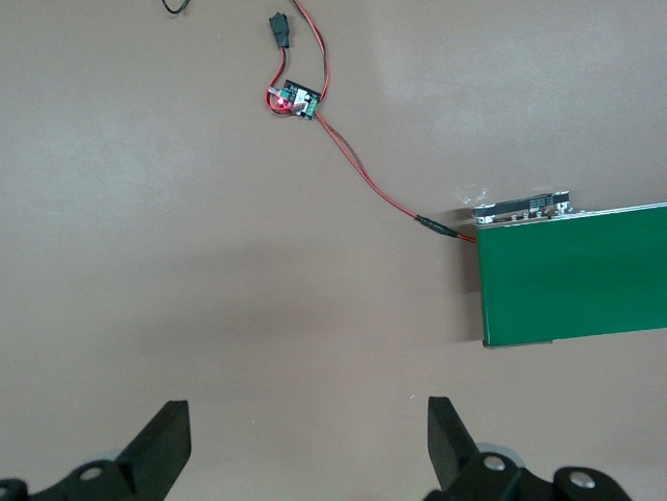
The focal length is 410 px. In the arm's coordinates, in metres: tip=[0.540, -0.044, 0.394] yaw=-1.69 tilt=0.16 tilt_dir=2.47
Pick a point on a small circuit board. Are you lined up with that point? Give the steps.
Small circuit board: at (297, 96)
Going straight down, the gripper lands at: (354, 234)
Gap right in the picture ~ -0.069 m
Gap up in the picture ~ 0.181 m
Picture right, in the arm's axes = (cos(yaw), sin(yaw)) = (cos(-1.69), sin(-1.69)) = (-0.119, -0.993)
Picture up, in the arm's axes = (-sin(yaw), cos(yaw)) = (0.993, -0.119)
Move = gap right * picture right + gap up * picture up = -0.069 * (-0.119, -0.993) + 0.181 * (0.993, -0.119) = (0.188, 0.047) m
New position = tip + move = (0.540, -0.044) + (0.188, 0.047) = (0.728, 0.003) m
Distance to move = sqrt(0.188**2 + 0.047**2) = 0.194 m
Lined up (within 0.02 m)? 0.194 >= 0.02, so no
